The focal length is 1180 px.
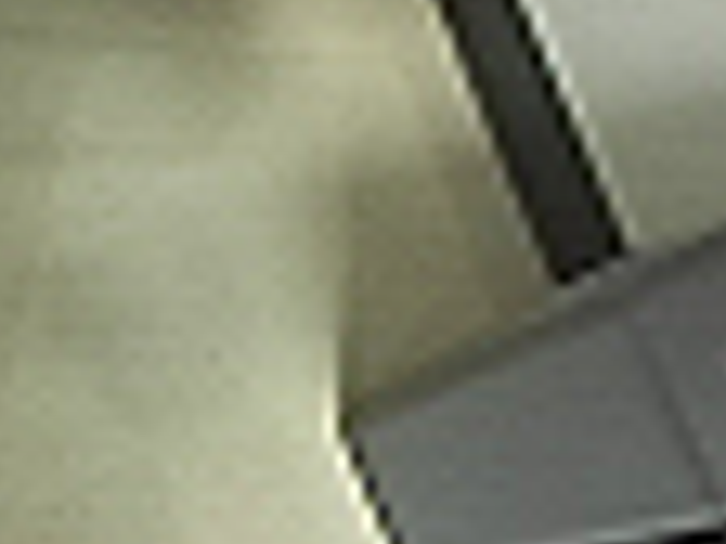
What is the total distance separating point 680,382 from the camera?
988mm

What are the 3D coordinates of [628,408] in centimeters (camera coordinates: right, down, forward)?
(21.4, 11.5, 101.9)

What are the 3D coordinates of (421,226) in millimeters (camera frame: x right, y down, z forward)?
(65, -52, 1464)

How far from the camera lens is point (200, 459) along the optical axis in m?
1.05

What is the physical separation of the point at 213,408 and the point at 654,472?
384 millimetres

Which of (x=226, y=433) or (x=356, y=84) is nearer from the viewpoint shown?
(x=226, y=433)

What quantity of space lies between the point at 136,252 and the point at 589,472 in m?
0.45

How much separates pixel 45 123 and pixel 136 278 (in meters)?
0.17

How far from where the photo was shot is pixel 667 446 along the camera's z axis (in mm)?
1006

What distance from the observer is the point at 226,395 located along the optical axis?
1.10 meters

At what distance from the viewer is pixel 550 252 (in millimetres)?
1575

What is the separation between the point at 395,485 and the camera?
1174mm

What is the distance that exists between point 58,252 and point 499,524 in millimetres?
479

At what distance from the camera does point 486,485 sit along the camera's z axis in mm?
1116

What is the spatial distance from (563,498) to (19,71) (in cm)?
63.1

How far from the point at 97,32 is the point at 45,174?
20.6 centimetres

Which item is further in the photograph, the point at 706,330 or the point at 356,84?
the point at 356,84

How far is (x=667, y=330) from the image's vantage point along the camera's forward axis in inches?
38.75

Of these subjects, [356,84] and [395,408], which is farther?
[356,84]

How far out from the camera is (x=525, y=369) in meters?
1.07

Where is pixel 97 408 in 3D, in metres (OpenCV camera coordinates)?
(-0.228, 0.116, 0.987)
